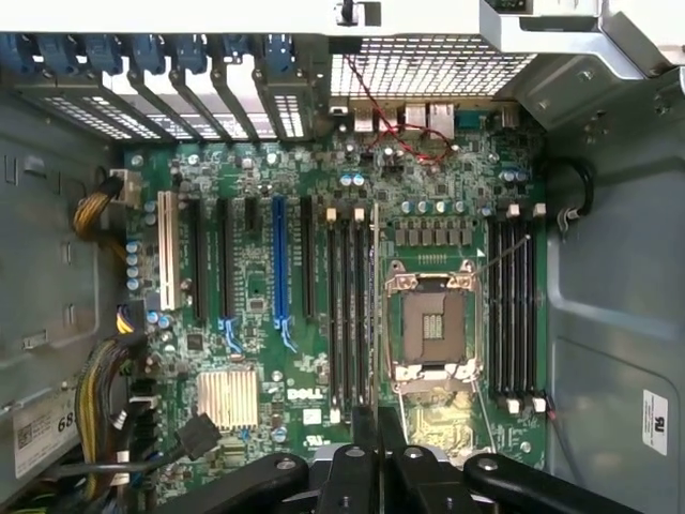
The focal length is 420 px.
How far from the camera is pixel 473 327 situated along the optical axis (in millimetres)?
329

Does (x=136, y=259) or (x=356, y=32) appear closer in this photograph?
(x=356, y=32)

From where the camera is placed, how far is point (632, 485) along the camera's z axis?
0.241 meters

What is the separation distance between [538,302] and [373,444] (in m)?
0.267

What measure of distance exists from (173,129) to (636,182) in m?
0.289

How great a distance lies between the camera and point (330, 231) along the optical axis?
320 millimetres

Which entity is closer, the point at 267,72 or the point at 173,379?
the point at 267,72

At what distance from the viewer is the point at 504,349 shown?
0.327 metres

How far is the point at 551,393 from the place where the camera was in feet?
1.066

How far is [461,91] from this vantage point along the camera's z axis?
0.277 m

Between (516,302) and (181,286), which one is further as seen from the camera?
(516,302)

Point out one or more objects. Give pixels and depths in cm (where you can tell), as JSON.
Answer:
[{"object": "ram", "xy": [375, 311]}, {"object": "CPU socket", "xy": [435, 326], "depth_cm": 32.7}]

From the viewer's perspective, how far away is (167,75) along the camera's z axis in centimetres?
20.7

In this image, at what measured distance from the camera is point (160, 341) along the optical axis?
0.319 m

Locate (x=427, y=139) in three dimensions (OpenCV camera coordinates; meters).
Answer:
(0.062, -0.088, 0.304)

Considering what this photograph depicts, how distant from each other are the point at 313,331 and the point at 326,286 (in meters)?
0.036

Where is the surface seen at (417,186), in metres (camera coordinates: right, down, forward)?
(0.059, -0.058, 0.324)

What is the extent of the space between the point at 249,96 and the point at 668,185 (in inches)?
8.76
